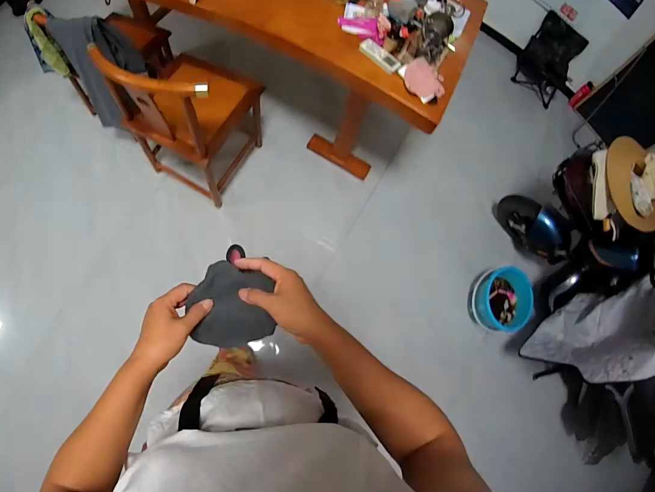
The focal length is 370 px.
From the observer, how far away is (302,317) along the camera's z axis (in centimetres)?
45.1

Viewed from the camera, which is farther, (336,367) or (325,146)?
(325,146)

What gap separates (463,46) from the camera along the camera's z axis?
0.99 meters

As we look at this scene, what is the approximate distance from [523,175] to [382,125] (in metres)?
1.00

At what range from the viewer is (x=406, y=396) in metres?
0.43

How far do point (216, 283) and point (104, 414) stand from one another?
225 millimetres

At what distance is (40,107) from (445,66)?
6.385ft

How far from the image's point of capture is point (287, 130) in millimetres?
1597

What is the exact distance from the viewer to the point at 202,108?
1103mm

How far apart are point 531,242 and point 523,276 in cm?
16.6

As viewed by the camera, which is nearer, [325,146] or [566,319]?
[566,319]

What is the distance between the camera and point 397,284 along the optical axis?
1.56 meters

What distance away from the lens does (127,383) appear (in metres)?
0.37

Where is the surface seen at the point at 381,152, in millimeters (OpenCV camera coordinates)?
(249, -405, 1587)

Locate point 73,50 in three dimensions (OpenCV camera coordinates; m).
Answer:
(-0.772, -0.635, 0.845)

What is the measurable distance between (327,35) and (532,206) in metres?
1.07

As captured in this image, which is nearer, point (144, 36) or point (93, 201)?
point (144, 36)

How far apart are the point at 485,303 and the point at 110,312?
1504mm

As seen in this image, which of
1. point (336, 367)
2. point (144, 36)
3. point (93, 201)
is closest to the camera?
point (336, 367)

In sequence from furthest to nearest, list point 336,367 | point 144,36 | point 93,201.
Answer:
point 93,201
point 144,36
point 336,367

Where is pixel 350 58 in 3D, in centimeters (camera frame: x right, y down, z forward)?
(8.4, -50.6, 92.2)

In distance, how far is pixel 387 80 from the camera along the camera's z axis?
3.011 ft

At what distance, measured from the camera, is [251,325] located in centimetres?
48.7
